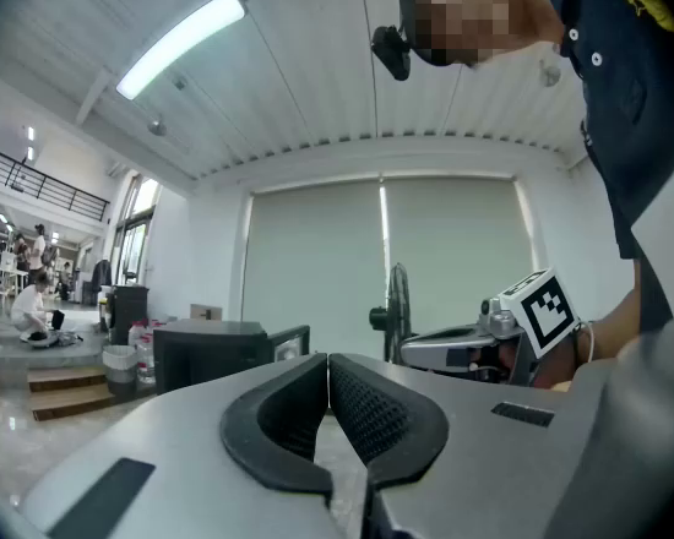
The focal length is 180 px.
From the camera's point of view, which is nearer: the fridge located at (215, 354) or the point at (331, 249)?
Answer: fridge located at (215, 354)
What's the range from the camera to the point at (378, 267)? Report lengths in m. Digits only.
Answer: 1.893
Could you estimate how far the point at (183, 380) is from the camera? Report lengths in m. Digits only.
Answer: 0.497
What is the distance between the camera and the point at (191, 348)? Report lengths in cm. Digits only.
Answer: 51.7
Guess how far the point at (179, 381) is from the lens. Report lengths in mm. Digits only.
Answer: 477
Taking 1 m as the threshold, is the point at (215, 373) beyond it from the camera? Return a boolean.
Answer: False
